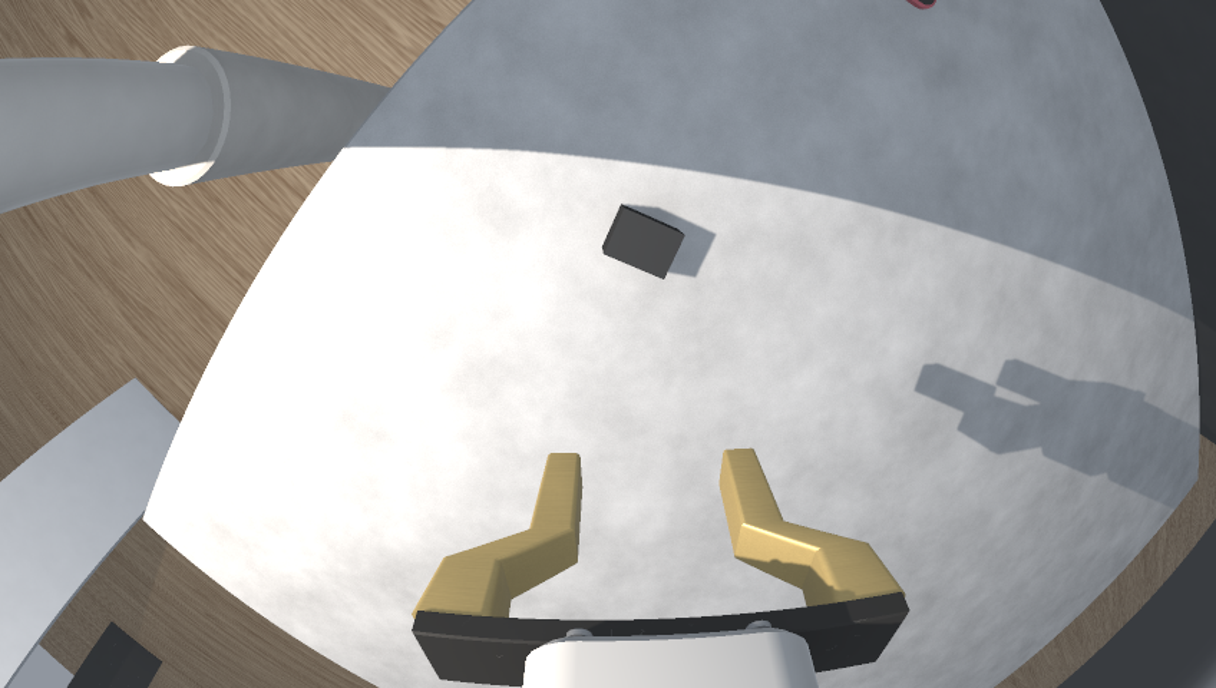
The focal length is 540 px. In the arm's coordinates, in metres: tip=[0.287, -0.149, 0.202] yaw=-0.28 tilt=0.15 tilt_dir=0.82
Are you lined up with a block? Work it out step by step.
Block: at (643, 241)
Spot straight below the gripper: (611, 296)
Gap right in the image ≈ 0.016 m
Gap up in the image ≈ 0.036 m
Image right, in the arm's axes = (cos(yaw), sin(yaw)) = (cos(-0.28), sin(-0.28)) = (0.961, -0.276)
Image up, in the arm's axes = (-sin(yaw), cos(yaw)) = (0.276, 0.961)
Move = gap right × image right + gap up × image up = 0.016 × (0.961, -0.276) + 0.036 × (0.276, 0.961) = (0.025, 0.030) m
Goal = tip + move = (0.287, -0.149) + (0.025, 0.030) = (0.312, -0.119) m
Length of the move = √(0.025² + 0.030²) = 0.039 m
Lined up (within 0.02 m)? 0.039 ≥ 0.02, so no
